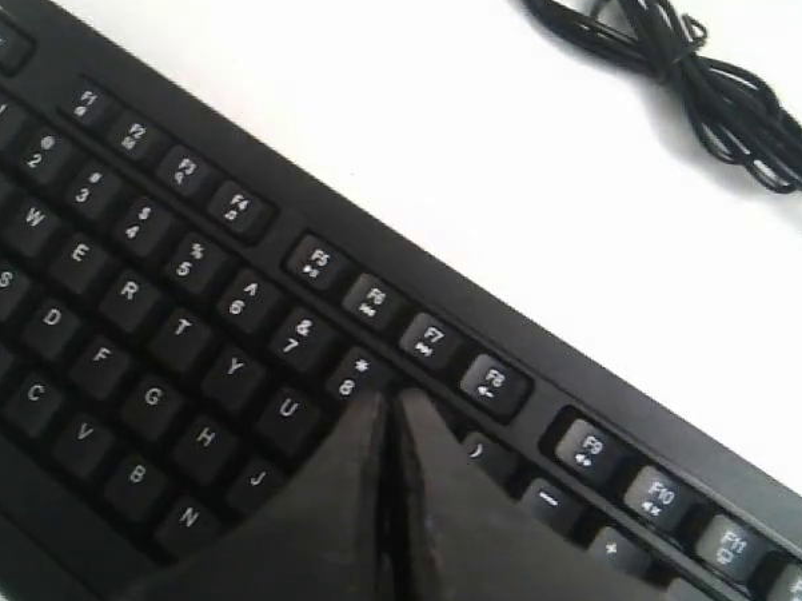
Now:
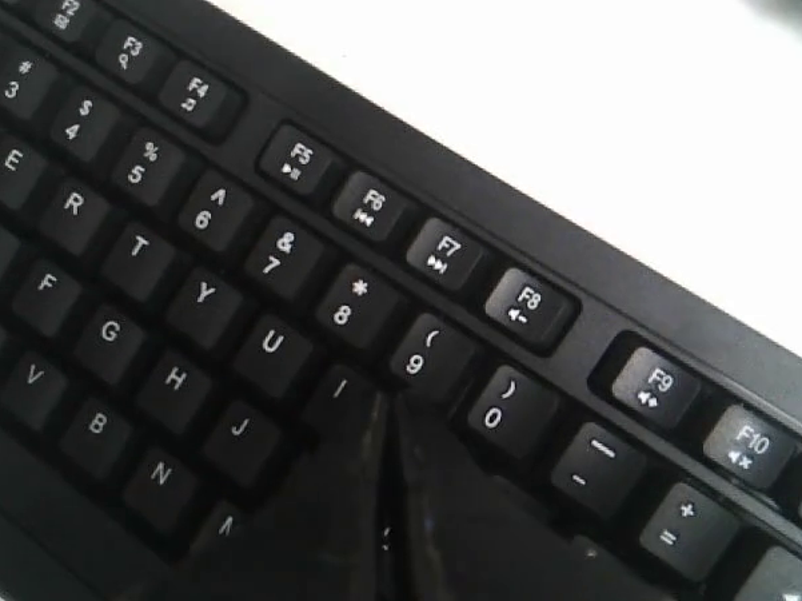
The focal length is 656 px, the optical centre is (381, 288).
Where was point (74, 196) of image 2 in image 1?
[129, 285]
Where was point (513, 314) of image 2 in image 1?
[481, 390]
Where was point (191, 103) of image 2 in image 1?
[233, 214]
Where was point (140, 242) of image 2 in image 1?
[183, 324]
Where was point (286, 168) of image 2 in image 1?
[306, 269]
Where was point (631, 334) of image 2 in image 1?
[572, 408]
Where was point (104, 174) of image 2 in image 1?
[157, 267]
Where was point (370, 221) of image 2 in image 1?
[372, 312]
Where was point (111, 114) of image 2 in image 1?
[166, 219]
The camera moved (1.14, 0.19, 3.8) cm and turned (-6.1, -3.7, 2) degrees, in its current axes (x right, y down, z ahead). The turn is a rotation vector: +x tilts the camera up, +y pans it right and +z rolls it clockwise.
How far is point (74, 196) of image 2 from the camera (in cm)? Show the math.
Same point in image 1: (129, 285)
Lens distortion: small
Without the rotation = (129, 285) rotated by (6.1, 3.7, -2) degrees = (174, 224)
Shift in x = 174 - 74 = 100 px
Pixels from centre = 174 - 381 = -207 px
Depth = (focal length * move right - pixels from centre * move ahead) / shift = (656 * 1.14 - (-207) * 3.8) / 100 = (747.84 - (-786.6)) / 100 = 1534.44 / 100 = 15.3 cm
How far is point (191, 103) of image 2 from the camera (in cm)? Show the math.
Same point in image 1: (233, 214)
Lens distortion: small
Without the rotation = (233, 214) rotated by (6.1, 3.7, -2) degrees = (271, 148)
Shift in x = 271 - 191 = 80 px
Pixels from centre = 271 - 381 = -110 px
Depth = (focal length * move right - pixels from centre * move ahead) / shift = (656 * 1.14 - (-110) * 3.8) / 80 = (747.84 - (-418)) / 80 = 1165.84 / 80 = 14.6 cm
